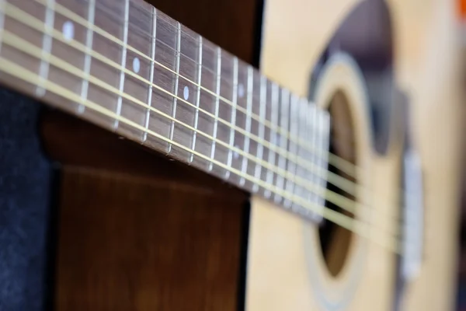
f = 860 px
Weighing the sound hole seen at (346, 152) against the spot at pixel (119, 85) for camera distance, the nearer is the spot at pixel (119, 85).
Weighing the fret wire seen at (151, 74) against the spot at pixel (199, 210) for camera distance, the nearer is the fret wire seen at (151, 74).
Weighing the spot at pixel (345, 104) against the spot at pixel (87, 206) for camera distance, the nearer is the spot at pixel (87, 206).
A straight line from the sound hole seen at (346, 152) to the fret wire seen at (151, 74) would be 0.217 meters long.
